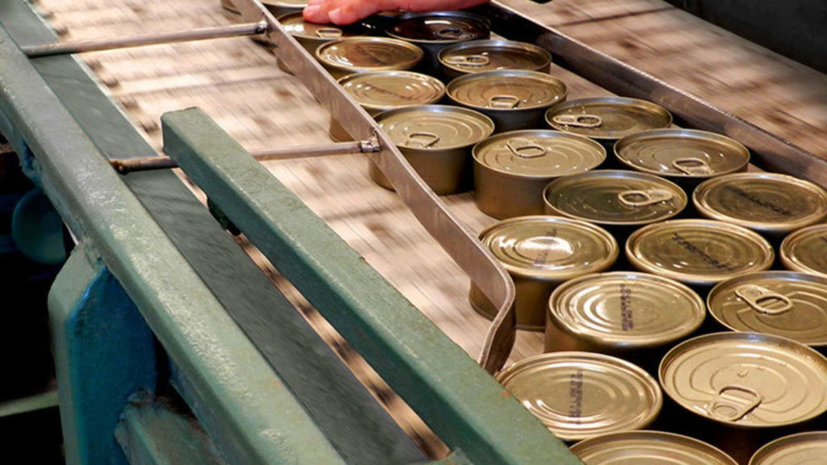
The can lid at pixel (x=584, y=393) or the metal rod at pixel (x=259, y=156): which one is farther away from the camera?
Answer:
metal rod
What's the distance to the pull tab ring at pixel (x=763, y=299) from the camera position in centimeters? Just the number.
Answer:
97.0
